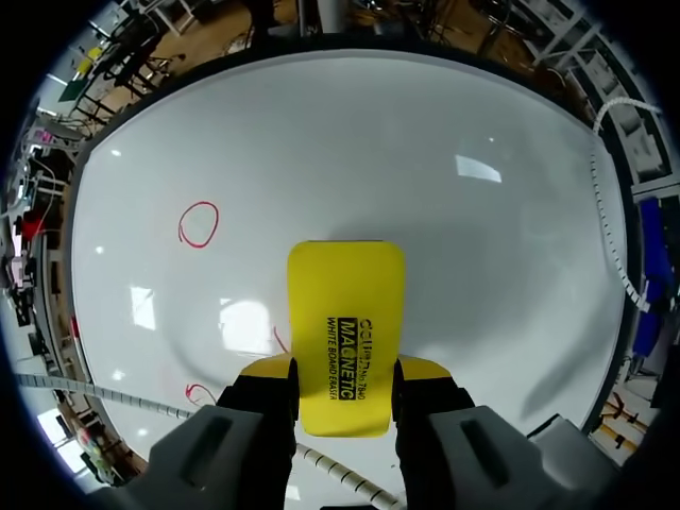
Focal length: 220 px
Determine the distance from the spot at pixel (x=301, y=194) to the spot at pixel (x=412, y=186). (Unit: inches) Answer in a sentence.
The vector from the spot at pixel (x=301, y=194) to the spot at pixel (x=412, y=186) has a length of 2.8 in.
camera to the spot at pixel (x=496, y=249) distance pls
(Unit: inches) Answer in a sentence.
From the lens, the spot at pixel (x=496, y=249) is about 5.0 in away.
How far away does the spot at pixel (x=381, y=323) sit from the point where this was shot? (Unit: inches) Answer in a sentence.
In camera coordinates, the spot at pixel (x=381, y=323) has a depth of 3.4 in.
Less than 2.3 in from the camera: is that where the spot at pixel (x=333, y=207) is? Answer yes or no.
No.
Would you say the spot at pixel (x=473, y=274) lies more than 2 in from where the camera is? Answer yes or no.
Yes.
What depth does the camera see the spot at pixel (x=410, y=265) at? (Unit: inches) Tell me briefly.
The spot at pixel (x=410, y=265) sits 5.2 in from the camera.
